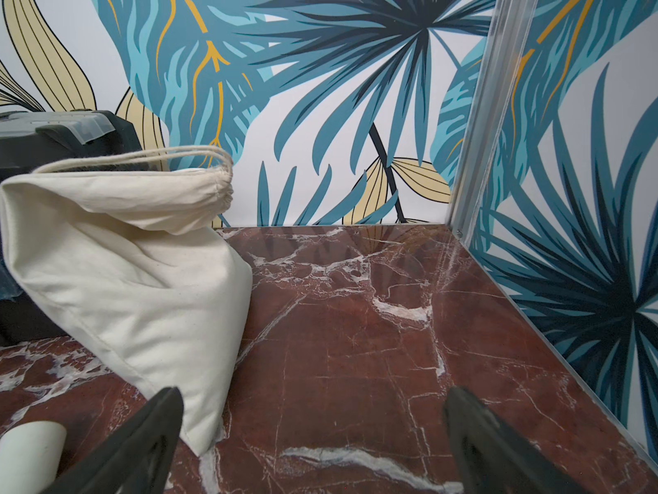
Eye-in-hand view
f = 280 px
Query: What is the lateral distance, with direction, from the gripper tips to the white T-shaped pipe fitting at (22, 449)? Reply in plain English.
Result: Probably 184 mm left.
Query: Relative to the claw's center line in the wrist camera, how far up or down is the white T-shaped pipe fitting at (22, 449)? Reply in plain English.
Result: A correction of 100 mm down.
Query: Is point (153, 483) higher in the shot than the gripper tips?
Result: Nope.
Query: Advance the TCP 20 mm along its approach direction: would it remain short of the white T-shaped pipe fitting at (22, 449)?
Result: yep
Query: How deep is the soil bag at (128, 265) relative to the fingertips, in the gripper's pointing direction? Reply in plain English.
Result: Around 99 mm forward.
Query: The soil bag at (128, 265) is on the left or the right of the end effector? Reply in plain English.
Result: Left, that's it.
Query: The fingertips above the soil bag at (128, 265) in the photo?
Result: Nope.
